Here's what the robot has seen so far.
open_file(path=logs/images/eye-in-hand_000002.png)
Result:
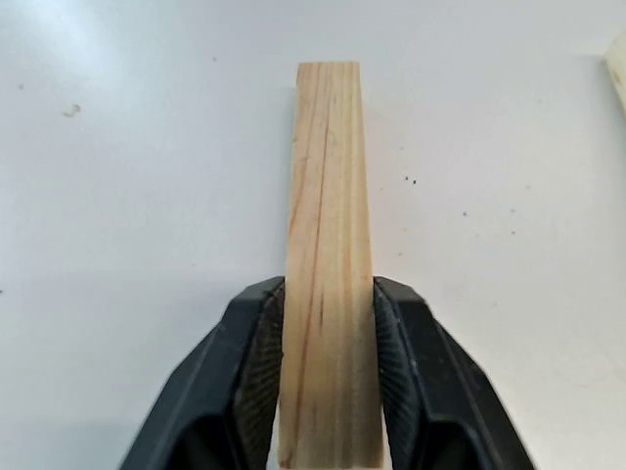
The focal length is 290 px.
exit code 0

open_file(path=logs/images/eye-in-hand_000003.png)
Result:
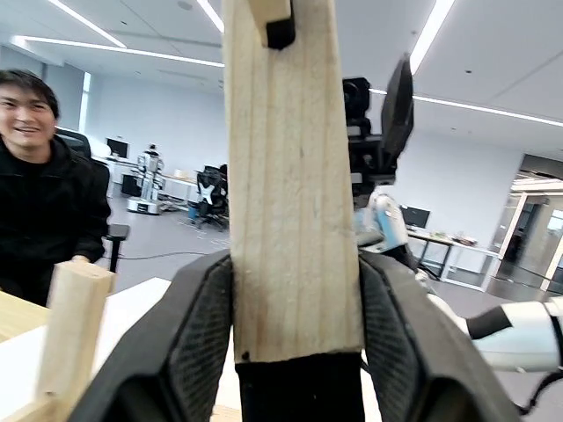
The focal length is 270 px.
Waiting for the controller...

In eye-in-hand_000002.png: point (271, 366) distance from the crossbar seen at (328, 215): 5.2 centimetres.
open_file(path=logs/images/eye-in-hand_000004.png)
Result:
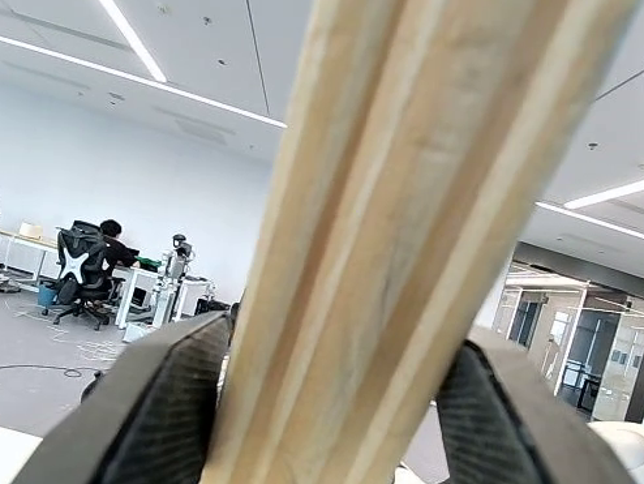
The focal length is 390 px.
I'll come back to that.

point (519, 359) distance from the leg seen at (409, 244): 3.0 centimetres.
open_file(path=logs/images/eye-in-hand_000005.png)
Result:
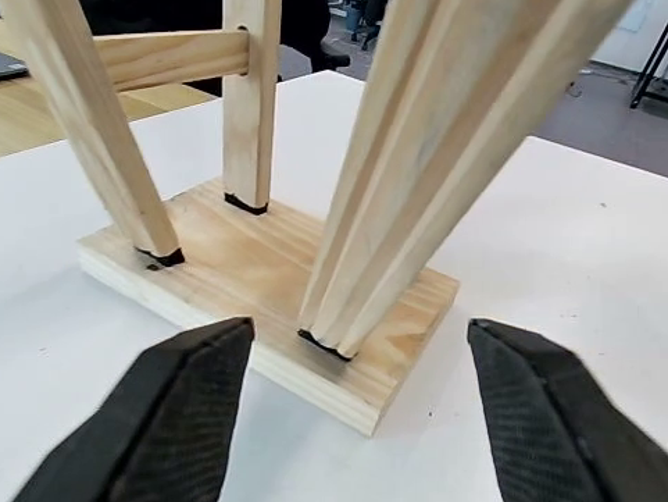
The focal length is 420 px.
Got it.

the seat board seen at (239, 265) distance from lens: 29.2 centimetres.
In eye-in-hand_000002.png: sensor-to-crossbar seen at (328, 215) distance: 10.1 centimetres.
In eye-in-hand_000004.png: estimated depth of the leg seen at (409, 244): 6.8 centimetres.
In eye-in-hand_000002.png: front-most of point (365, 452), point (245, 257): Point (365, 452).
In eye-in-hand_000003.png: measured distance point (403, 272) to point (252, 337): 4.9 centimetres.
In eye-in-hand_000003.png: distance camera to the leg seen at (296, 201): 8.6 centimetres.
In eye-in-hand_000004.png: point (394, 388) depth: 7.3 centimetres.
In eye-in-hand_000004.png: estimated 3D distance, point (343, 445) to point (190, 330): 3.8 centimetres.
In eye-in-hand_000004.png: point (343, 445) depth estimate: 7.6 centimetres.
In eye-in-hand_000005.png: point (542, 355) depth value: 6.9 centimetres.
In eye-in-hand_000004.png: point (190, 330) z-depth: 7.7 centimetres.
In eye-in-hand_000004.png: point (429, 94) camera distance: 6.4 centimetres.
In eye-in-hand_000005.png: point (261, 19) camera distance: 26.4 centimetres.
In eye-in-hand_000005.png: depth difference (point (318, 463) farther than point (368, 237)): 6.7 centimetres.
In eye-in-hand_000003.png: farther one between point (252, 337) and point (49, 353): Point (49, 353).
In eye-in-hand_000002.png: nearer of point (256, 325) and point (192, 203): Point (256, 325).
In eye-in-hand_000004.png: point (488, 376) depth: 6.6 centimetres.
